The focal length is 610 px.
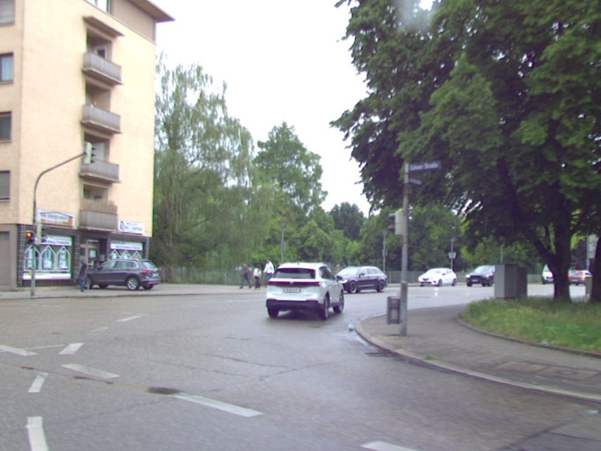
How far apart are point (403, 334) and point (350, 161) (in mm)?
8859

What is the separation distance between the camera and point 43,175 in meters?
31.9

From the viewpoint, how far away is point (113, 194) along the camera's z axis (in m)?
37.0

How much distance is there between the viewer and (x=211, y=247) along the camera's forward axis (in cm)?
5384

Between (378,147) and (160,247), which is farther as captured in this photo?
(160,247)

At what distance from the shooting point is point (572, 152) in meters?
16.7

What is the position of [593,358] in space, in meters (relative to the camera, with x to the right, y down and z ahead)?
(5.10, 2.25, 10.33)

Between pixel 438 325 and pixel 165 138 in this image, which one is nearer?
pixel 438 325

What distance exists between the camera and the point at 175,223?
47.9 meters

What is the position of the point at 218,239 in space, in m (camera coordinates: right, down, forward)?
(-6.80, 1.17, 51.69)

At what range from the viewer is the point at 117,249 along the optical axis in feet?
124

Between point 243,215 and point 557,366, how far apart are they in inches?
1936

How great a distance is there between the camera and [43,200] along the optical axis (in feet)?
105

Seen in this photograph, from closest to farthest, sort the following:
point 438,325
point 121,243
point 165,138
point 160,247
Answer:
point 438,325, point 121,243, point 160,247, point 165,138

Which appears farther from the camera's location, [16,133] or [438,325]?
[16,133]

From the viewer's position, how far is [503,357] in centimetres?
1064

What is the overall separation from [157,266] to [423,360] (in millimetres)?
42708

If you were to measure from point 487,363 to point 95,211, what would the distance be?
94.6 ft

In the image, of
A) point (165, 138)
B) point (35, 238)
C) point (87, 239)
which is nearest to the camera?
point (35, 238)

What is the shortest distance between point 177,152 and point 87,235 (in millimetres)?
18172

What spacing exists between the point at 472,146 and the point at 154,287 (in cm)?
2222

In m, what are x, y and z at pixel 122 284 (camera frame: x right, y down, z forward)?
(-9.26, 3.00, 32.21)

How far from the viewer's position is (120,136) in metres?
36.8
